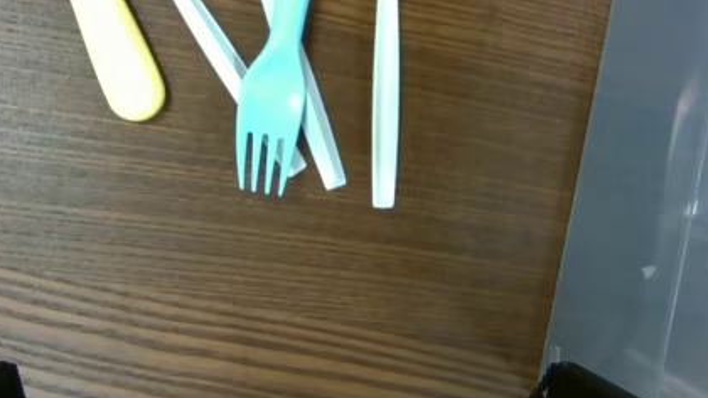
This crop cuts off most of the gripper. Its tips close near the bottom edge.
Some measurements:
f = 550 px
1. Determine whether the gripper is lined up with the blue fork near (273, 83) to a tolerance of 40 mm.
yes
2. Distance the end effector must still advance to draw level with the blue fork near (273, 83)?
Around 134 mm forward.
